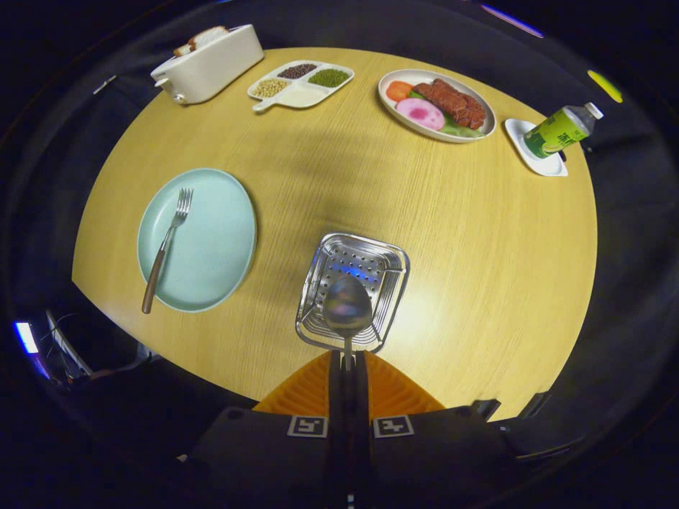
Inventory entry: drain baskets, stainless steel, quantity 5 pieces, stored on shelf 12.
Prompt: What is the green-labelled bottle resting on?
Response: A small white dish

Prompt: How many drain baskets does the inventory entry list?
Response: The entry lists 5 pieces.

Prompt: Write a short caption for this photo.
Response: A gripper holds a spoon over a metal basket on a wooden table set with food and dishes.

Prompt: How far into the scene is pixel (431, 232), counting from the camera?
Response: roughly 10.6 inches

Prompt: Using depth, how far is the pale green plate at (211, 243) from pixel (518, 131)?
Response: roughly 21.1 inches

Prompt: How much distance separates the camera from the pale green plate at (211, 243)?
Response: roughly 10.9 inches

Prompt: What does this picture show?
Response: It shows a wide-angle view of a light wooden table with a toaster, a divided dish, a plate of food, a bottle, a plate with a fork, and a metal basket near a gripper.

